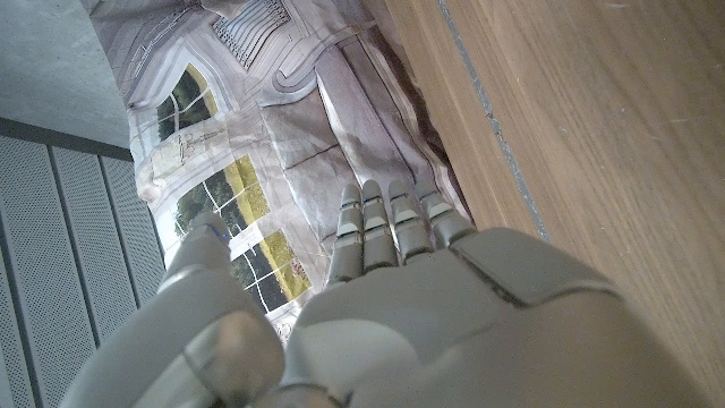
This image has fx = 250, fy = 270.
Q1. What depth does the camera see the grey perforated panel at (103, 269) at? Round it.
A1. Around 115cm.

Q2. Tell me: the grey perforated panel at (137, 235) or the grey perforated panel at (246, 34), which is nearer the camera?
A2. The grey perforated panel at (246, 34) is nearer.

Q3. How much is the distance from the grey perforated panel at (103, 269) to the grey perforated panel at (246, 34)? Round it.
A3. Approximately 120cm.

